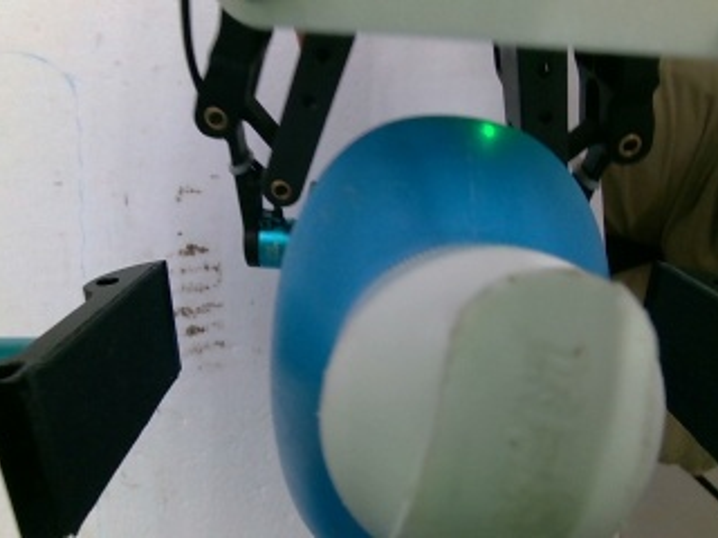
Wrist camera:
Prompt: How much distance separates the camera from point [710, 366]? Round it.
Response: 0.08 m.

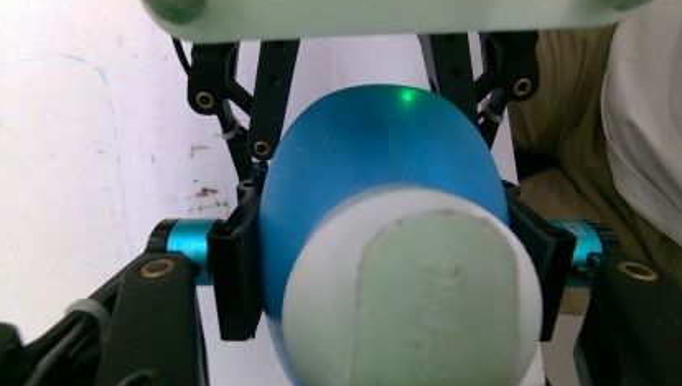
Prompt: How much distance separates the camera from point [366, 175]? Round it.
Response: 0.08 m.

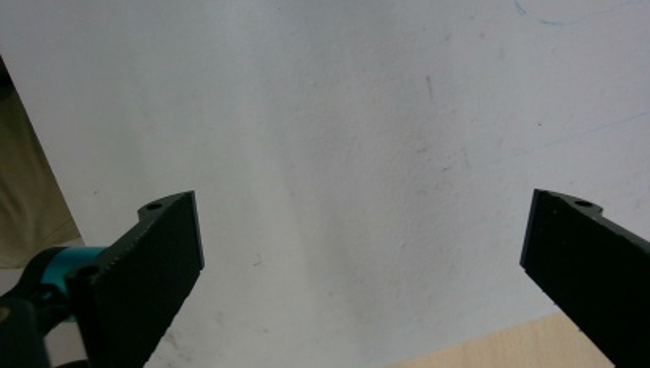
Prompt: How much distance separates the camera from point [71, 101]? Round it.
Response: 0.20 m.

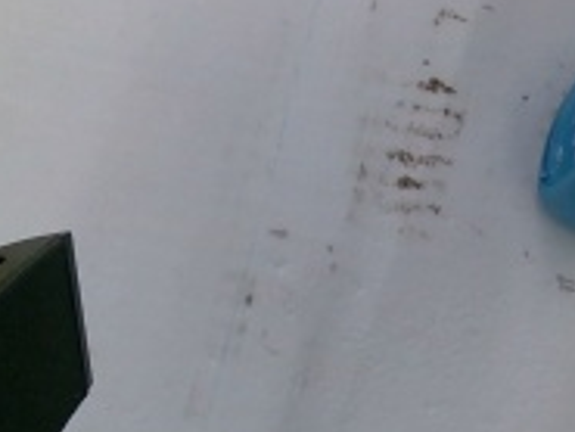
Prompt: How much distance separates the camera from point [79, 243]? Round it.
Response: 0.31 m.

